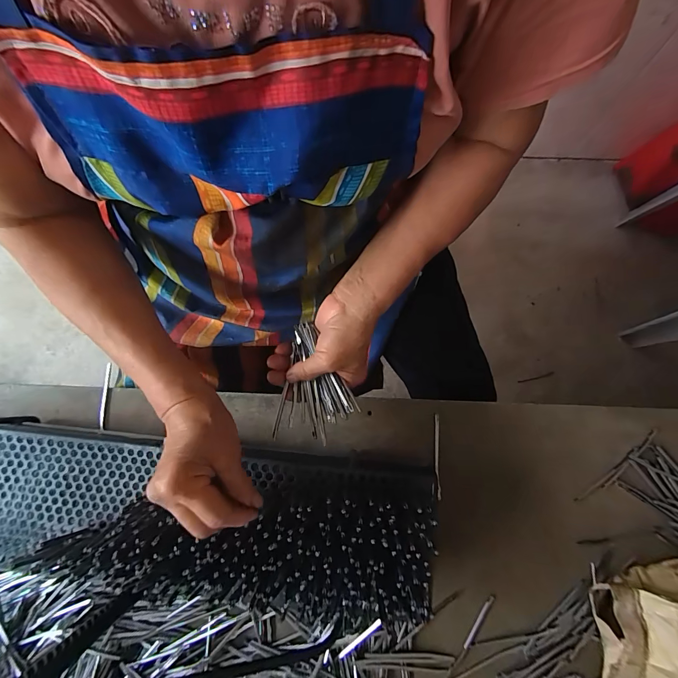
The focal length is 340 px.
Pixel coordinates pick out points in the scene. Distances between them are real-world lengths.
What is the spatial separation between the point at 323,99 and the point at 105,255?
25.3cm

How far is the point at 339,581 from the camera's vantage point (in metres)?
0.310

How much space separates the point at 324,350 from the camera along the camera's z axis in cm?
33.0

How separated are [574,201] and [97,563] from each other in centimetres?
129.0

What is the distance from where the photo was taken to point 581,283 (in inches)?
38.65

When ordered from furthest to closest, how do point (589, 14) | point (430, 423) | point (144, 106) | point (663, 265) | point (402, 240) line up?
1. point (663, 265)
2. point (430, 423)
3. point (402, 240)
4. point (589, 14)
5. point (144, 106)

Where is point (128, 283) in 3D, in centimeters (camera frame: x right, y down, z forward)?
(-19.9, -5.2, 31.9)

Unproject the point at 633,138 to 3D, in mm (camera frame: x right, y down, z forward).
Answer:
(746, -508, 856)

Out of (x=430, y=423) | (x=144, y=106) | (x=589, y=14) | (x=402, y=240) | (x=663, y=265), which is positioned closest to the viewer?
(x=144, y=106)

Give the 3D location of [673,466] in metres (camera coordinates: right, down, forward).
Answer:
(0.419, 0.160, 0.423)

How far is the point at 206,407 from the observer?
296 mm

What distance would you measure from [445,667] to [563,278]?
0.957 m

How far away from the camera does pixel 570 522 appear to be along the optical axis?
1.382 feet

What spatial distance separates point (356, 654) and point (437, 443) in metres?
0.262

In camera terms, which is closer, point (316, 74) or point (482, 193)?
point (316, 74)

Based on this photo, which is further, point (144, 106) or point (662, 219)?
point (662, 219)

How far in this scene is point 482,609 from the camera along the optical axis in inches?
16.07

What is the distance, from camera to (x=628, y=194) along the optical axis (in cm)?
93.8

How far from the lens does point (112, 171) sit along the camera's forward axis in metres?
0.216

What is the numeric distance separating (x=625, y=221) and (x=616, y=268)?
0.440 feet

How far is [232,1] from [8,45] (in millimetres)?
107

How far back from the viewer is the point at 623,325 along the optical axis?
0.893 meters

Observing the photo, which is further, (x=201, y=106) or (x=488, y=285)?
(x=488, y=285)
